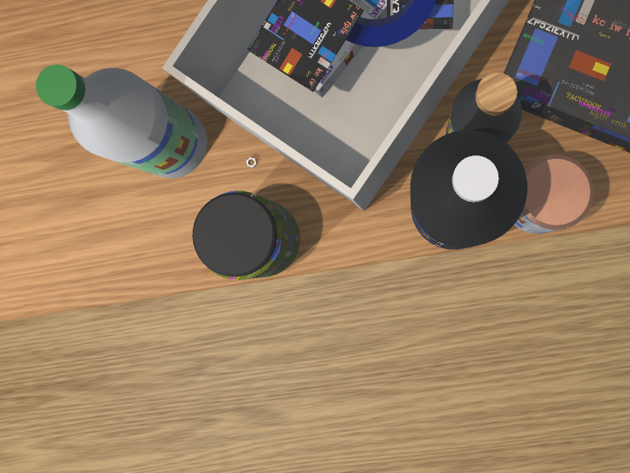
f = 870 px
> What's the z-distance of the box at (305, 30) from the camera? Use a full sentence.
The range from the camera to the box at (305, 30) is 0.764 m.
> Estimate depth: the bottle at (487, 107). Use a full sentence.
The distance between the lens and the bottle at (487, 107) is 0.660 m.
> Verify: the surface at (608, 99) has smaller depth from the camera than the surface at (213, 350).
Yes.
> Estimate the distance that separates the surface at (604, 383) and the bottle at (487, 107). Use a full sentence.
Taking depth into account, the surface at (604, 383) and the bottle at (487, 107) are 0.956 m apart.
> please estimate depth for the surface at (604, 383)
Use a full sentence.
The camera sees the surface at (604, 383) at a depth of 1.474 m.
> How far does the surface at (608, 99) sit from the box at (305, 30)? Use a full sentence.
The box at (305, 30) and the surface at (608, 99) sit about 0.293 m from each other.
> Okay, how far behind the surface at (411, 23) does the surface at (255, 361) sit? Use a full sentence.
The surface at (255, 361) sits deeper in the scene than the surface at (411, 23), by 0.748 m.
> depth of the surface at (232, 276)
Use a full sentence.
By my estimate, the surface at (232, 276) is 0.777 m from the camera.
